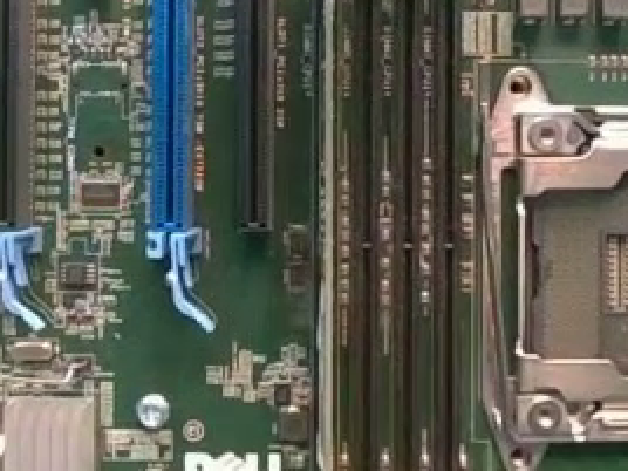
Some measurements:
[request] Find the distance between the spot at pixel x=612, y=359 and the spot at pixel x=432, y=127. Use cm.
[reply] 7.4 cm
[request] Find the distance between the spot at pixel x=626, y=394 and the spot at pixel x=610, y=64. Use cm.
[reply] 8.4 cm
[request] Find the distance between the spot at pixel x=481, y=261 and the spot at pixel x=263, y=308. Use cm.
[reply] 5.7 cm
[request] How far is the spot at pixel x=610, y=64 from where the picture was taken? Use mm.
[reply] 233 mm
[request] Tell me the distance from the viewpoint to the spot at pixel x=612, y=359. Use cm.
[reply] 23.5 cm
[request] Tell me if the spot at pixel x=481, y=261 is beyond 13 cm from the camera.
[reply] yes
